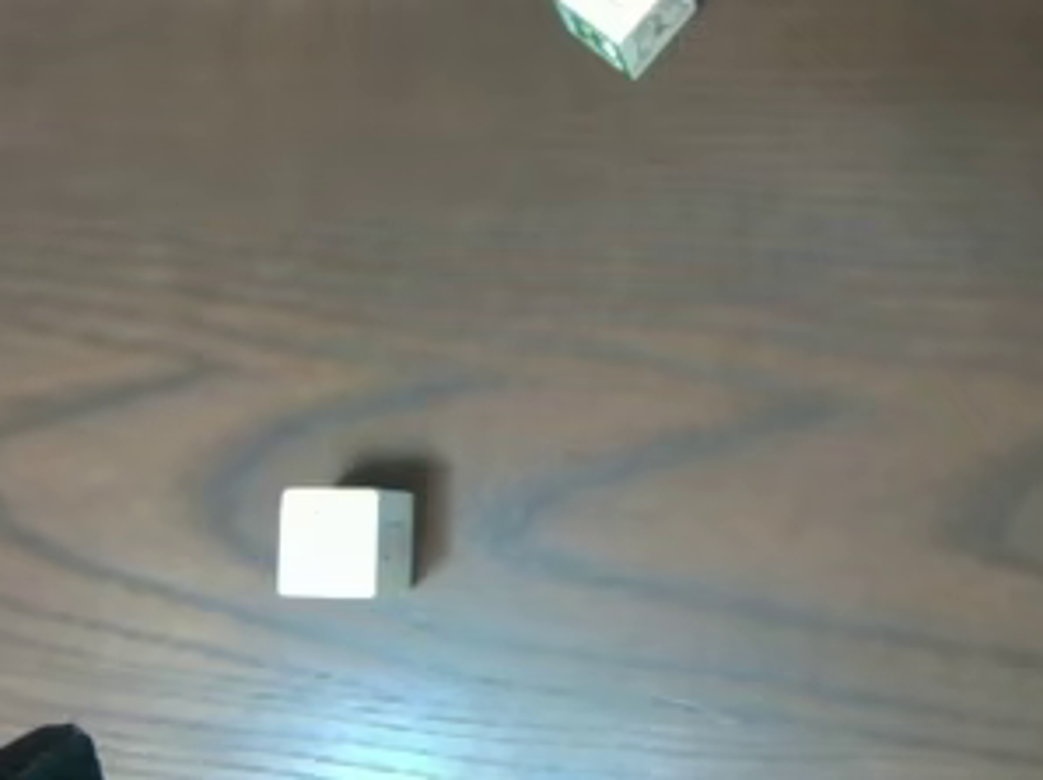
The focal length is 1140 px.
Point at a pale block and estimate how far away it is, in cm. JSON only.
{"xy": [344, 526], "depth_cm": 31.9}
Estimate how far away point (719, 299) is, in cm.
33.9
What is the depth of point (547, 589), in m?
0.338
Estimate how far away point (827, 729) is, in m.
0.319
